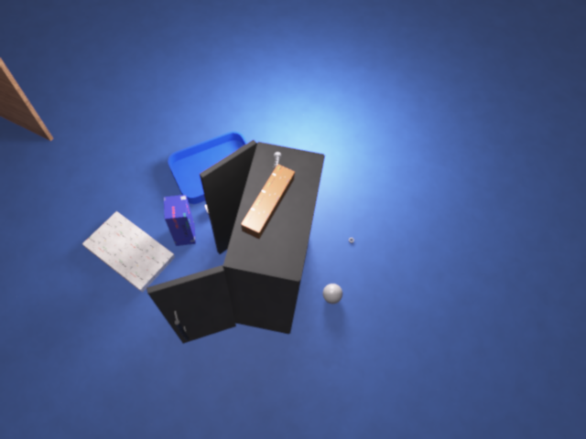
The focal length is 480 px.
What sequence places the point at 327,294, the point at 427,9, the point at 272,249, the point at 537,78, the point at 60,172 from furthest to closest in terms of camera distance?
the point at 427,9, the point at 537,78, the point at 60,172, the point at 327,294, the point at 272,249

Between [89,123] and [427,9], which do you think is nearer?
[89,123]

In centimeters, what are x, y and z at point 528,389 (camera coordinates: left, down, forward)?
(-70.2, 50.5, 142.1)

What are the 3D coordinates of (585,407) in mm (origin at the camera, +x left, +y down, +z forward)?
(-861, 554, 1406)

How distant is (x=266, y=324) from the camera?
1403 millimetres

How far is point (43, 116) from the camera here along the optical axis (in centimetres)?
178.3

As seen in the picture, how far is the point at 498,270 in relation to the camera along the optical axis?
1.59m

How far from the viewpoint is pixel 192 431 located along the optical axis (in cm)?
132.5

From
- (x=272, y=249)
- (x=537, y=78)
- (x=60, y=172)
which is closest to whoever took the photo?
(x=272, y=249)

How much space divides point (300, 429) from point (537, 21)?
200.8 cm

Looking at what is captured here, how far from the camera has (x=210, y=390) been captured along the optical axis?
4.514ft

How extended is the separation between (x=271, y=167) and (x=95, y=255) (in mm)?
738

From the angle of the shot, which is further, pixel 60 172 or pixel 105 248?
pixel 60 172

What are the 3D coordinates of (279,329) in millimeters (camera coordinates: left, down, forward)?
(40, 330, 1431)

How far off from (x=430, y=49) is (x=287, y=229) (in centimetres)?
135.4

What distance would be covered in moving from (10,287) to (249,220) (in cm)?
91.7

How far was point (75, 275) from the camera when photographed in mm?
1510

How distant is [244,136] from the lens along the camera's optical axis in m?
1.73

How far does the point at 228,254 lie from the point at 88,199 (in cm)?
82.0

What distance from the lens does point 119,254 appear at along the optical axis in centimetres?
151.9

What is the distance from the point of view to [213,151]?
5.729 feet

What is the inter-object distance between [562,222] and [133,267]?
1.47 metres

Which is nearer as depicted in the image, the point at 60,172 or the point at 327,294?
the point at 327,294
